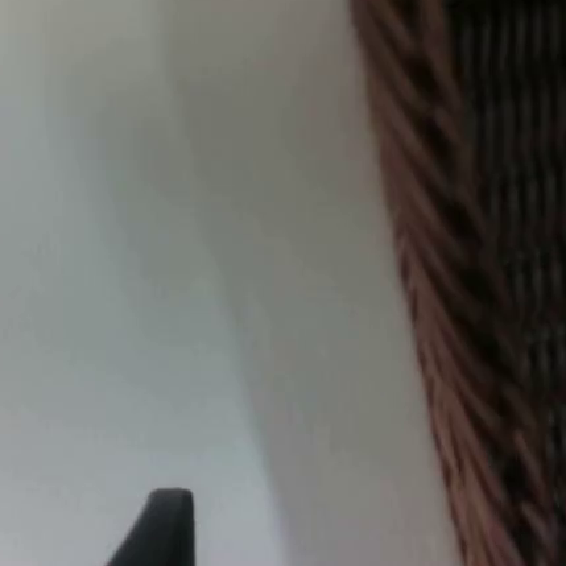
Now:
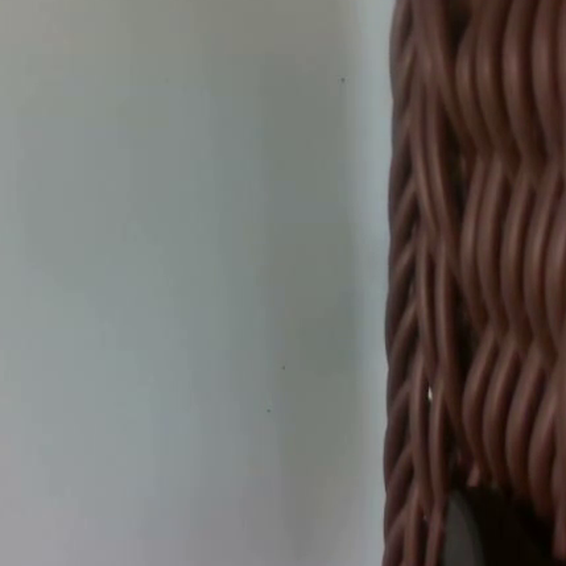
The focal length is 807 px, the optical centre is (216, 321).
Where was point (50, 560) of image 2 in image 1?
out of view
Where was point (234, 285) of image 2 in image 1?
out of view
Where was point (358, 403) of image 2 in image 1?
out of view
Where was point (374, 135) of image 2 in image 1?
out of view
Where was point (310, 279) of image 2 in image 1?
out of view
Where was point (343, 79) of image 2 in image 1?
out of view
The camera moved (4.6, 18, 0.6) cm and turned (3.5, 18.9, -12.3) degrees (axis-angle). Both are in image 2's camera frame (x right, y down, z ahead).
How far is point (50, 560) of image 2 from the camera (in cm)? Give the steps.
Same point in image 1: out of view, so can't triangulate
Estimated depth ≈ 27.3 cm
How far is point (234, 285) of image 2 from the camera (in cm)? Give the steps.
Same point in image 1: out of view, so can't triangulate
Estimated depth ≈ 29.7 cm
